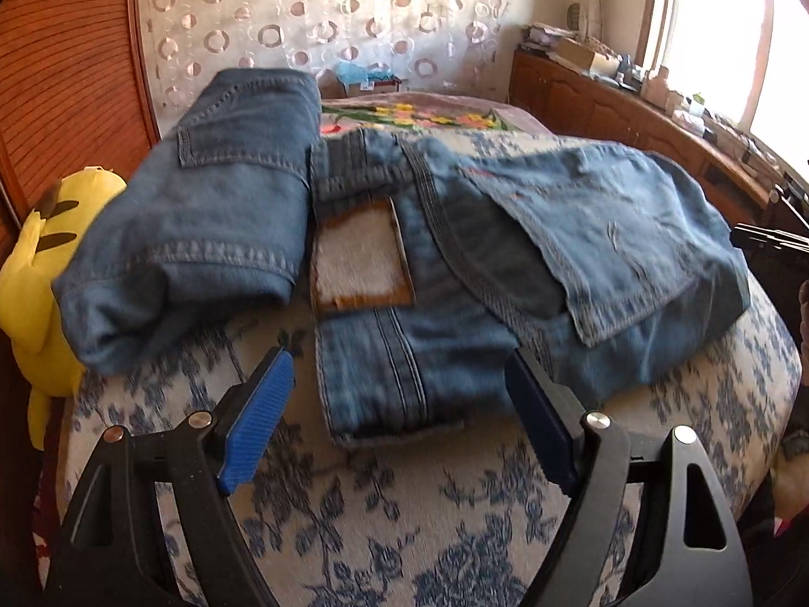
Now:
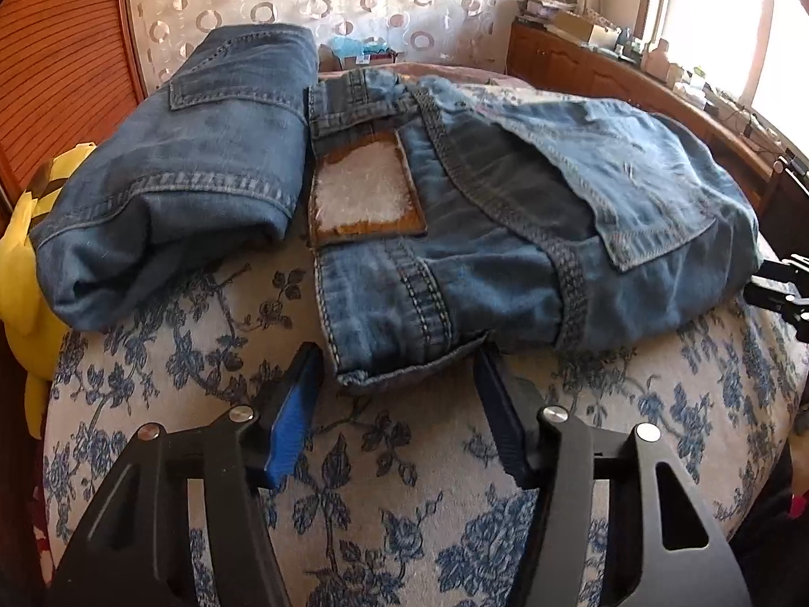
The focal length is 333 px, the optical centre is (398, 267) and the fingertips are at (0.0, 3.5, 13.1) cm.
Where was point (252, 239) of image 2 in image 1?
[259, 302]
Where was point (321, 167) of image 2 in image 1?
[321, 232]
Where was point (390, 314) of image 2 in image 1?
[377, 390]
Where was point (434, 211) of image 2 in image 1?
[423, 286]
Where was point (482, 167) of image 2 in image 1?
[469, 239]
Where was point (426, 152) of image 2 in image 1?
[419, 222]
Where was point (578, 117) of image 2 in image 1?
[572, 167]
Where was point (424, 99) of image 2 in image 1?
[419, 165]
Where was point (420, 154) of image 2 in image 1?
[412, 224]
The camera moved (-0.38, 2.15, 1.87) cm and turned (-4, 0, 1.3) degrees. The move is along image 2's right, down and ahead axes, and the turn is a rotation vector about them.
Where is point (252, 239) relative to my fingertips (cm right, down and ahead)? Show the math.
Same point in image 1: (259, 302)
Lens distortion: too large to triangulate
Depth by eye: about 14.6 cm
Right of the camera: about -6.9 cm
Down from the camera: about -1.3 cm
Offset = (right, down, depth) - fingertips = (-6.9, -1.3, 14.6) - (0.0, 3.5, 13.1) = (-6.9, -4.8, 1.5) cm
Would the fingertips close on that exact spot? no
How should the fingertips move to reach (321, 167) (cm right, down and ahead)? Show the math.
Same point in image 1: (321, 232)
Lens distortion: too large to triangulate
Depth by eye: about 16.6 cm
Right of the camera: about -4.0 cm
Down from the camera: about -5.3 cm
Offset = (right, down, depth) - fingertips = (-4.0, -5.3, 16.6) - (0.0, 3.5, 13.1) = (-4.0, -8.8, 3.5) cm
Would the fingertips close on that exact spot? no
